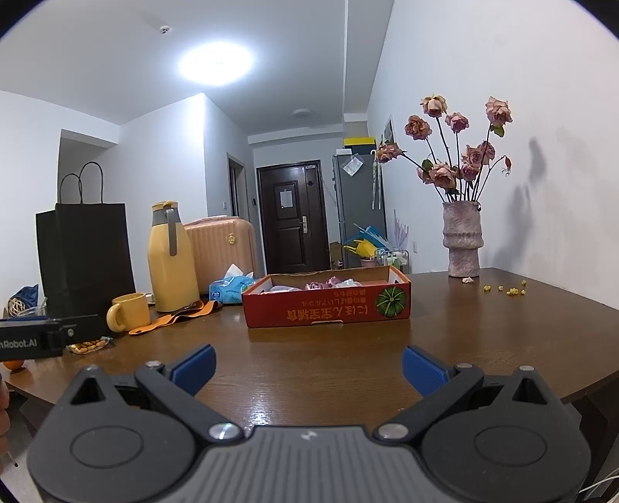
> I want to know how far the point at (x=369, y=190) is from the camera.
Estimated at 3.25 m.
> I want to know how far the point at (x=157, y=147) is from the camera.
Estimated at 2.86 m.
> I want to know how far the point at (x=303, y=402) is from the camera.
Estimated at 0.30 m.
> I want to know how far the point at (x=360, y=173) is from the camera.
Estimated at 3.22 m.
